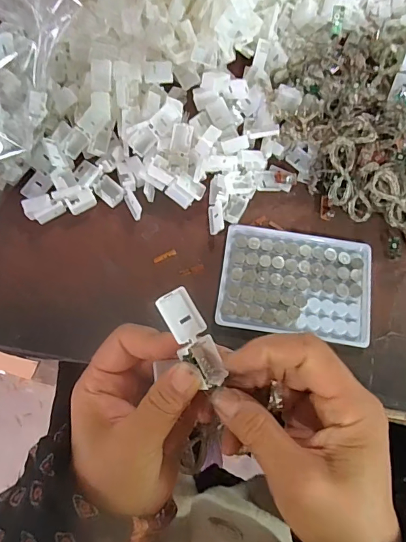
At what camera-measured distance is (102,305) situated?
1.180 ft

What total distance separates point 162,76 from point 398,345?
0.325 meters

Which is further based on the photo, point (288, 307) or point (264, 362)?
point (288, 307)

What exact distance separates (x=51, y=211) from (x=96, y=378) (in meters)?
0.194

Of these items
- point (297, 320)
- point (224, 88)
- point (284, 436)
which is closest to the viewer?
point (284, 436)

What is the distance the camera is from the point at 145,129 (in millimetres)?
388

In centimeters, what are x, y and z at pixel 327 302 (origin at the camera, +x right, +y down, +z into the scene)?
(10.9, 2.8, 36.1)

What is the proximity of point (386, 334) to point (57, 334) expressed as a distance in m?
0.281

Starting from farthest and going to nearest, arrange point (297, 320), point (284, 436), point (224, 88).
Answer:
1. point (224, 88)
2. point (297, 320)
3. point (284, 436)

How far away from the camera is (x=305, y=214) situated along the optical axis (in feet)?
1.296

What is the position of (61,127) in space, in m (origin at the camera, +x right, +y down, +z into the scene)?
(-0.136, -0.138, 0.399)

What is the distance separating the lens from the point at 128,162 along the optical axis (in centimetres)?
39.1

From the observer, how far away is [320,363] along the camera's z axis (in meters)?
0.204

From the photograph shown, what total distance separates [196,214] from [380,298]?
18.2cm

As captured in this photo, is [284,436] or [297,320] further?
[297,320]

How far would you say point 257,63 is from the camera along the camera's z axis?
1.361ft

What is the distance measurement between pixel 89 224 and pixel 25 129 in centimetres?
9.5

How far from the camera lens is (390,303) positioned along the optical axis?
36.7 centimetres

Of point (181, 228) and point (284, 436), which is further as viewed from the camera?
point (181, 228)

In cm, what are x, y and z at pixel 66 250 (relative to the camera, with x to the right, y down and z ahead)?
(-12.3, -1.9, 37.7)

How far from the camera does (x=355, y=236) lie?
389 mm

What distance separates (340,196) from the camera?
0.373 m

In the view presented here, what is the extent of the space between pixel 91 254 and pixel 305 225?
0.200m
